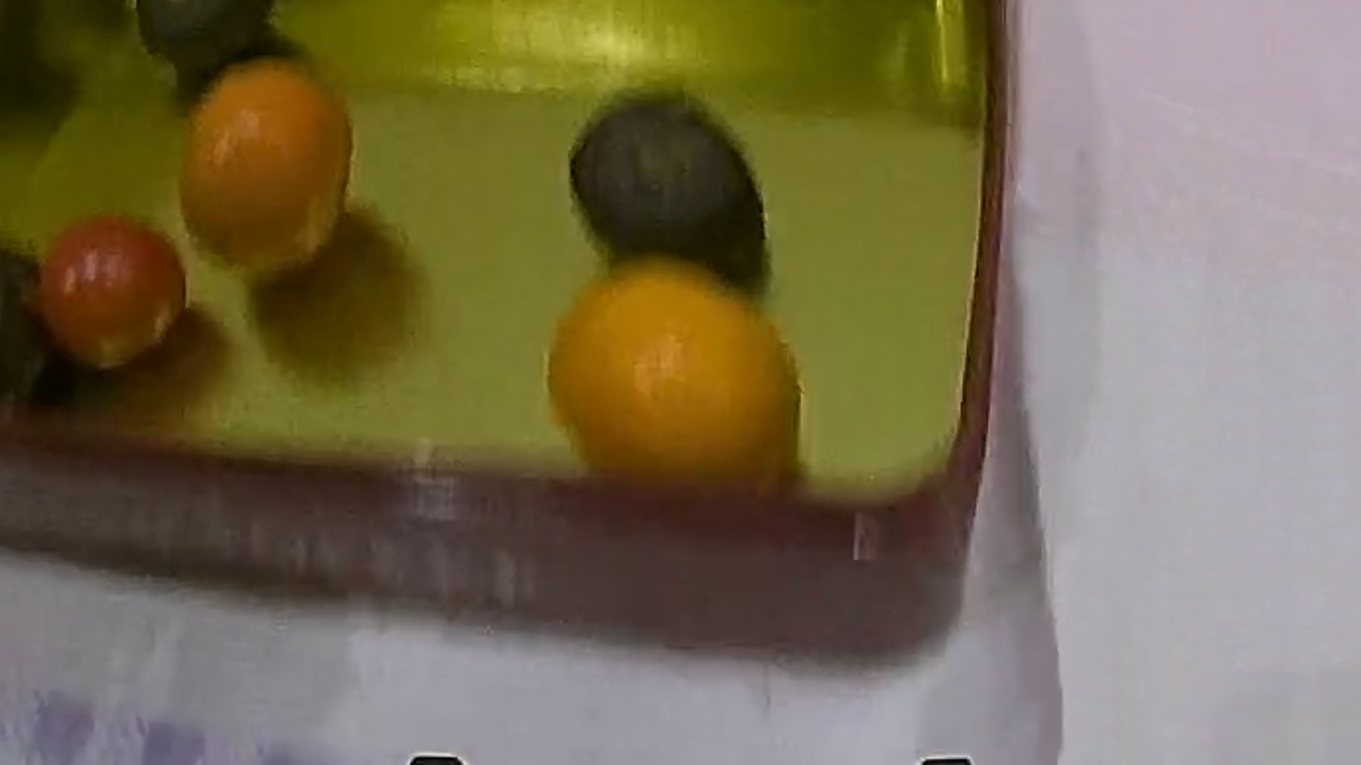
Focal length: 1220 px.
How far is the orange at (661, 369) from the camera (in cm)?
19.1
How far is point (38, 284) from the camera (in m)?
0.22
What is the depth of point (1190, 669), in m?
0.18
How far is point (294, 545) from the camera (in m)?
0.18
